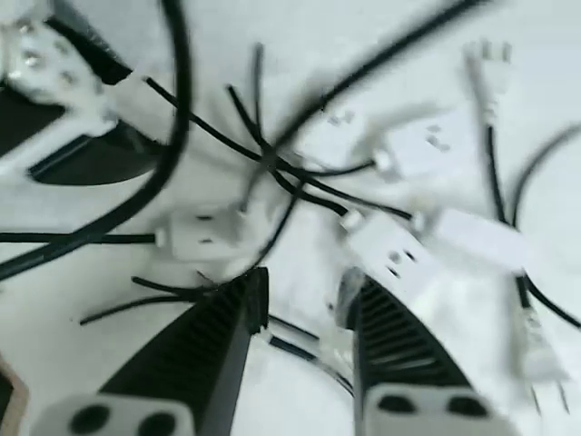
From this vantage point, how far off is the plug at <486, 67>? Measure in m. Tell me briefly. From where the picture was taken, the plug at <486, 67> is about 0.235 m away.
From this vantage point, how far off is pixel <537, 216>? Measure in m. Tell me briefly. From where the picture was taken, pixel <537, 216> is about 0.230 m away.
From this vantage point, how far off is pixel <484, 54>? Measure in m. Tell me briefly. From where the picture was taken, pixel <484, 54> is about 0.242 m away.
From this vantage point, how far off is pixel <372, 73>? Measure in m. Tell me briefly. From where the picture was taken, pixel <372, 73> is about 0.238 m away.
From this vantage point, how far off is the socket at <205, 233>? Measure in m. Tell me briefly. From where the picture was taken, the socket at <205, 233> is about 0.212 m away.
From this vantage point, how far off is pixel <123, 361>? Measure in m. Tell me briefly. From where the picture was taken, pixel <123, 361> is about 0.207 m away.
